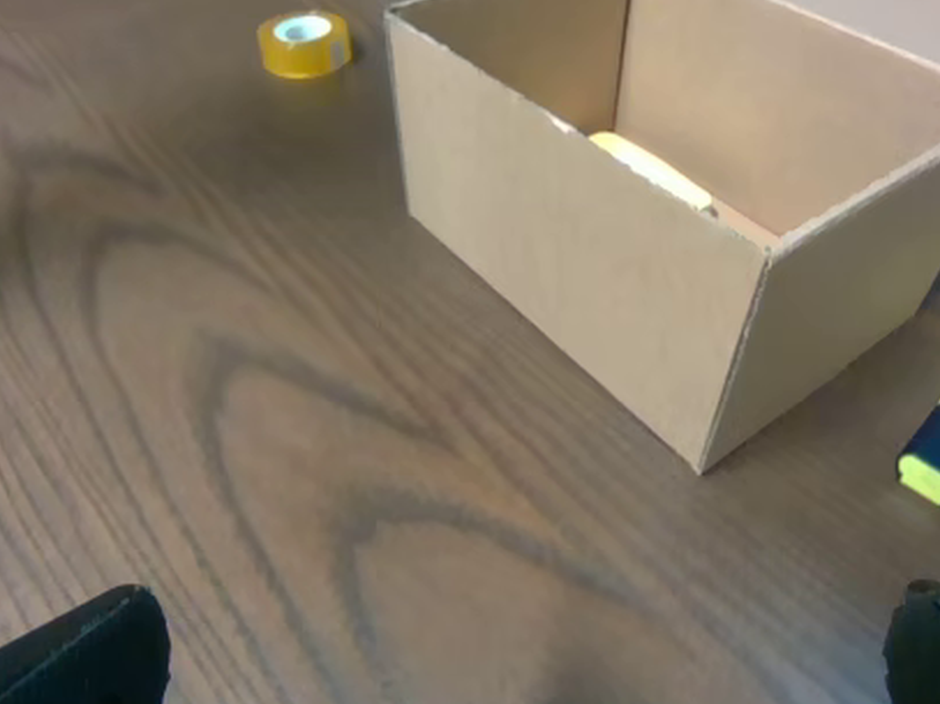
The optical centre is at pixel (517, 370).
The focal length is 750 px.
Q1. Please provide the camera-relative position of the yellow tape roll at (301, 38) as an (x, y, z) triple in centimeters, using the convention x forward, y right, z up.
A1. (45.2, -13.1, 20.2)

